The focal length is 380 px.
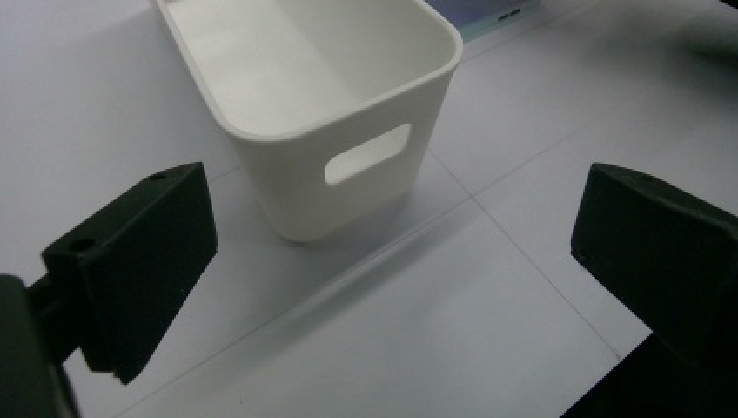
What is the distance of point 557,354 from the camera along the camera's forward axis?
0.17 meters

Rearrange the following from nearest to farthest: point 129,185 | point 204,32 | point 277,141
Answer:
point 277,141 < point 129,185 < point 204,32

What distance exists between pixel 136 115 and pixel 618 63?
0.34m

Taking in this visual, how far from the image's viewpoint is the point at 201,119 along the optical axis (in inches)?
9.64

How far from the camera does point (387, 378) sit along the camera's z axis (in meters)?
0.17

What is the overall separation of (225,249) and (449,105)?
6.67 inches

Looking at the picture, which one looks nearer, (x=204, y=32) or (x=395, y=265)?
(x=395, y=265)

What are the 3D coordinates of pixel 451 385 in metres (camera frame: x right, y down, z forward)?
(0.038, 0.079, 0.167)

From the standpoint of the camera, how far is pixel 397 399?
16.4 centimetres

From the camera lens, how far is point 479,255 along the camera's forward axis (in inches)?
7.88

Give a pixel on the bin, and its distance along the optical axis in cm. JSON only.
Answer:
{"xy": [348, 112], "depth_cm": 12.3}

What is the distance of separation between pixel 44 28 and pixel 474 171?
339 millimetres

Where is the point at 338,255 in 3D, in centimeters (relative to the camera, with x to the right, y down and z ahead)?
(-1.5, 2.5, 19.8)

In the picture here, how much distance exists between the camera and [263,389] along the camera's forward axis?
0.17 meters

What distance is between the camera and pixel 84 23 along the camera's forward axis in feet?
0.96

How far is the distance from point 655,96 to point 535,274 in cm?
17.6

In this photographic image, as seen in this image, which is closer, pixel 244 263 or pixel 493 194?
pixel 244 263

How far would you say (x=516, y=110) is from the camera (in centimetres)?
25.4
